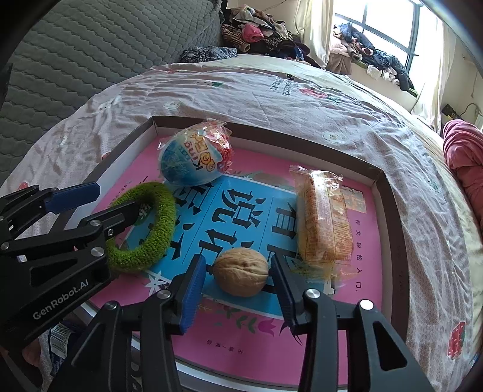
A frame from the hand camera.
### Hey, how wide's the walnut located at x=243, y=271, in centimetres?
3 cm

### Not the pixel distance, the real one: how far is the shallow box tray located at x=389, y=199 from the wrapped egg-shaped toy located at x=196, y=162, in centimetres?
20 cm

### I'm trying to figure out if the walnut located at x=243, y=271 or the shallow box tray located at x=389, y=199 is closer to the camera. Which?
The walnut

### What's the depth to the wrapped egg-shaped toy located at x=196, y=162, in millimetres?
142 mm

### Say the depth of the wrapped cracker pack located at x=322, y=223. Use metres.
0.12 m

